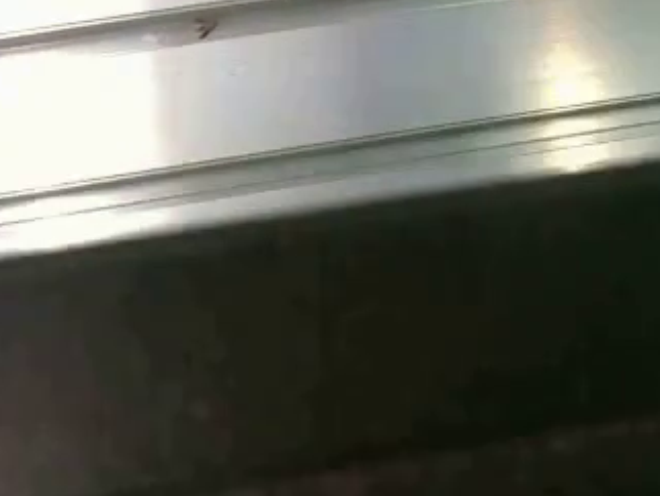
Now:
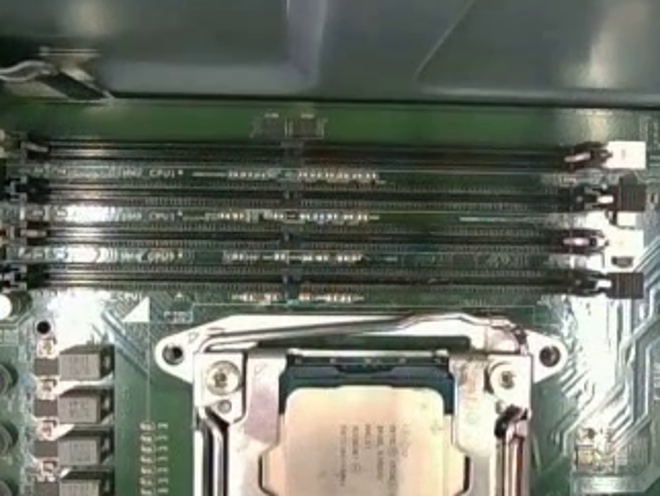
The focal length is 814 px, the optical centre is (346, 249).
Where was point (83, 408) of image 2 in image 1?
out of view
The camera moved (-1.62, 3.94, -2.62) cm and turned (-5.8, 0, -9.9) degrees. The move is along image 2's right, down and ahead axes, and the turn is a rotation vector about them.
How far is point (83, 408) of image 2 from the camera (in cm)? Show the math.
Same point in image 1: out of view, so can't triangulate
Depth by eye ~ 19.6 cm
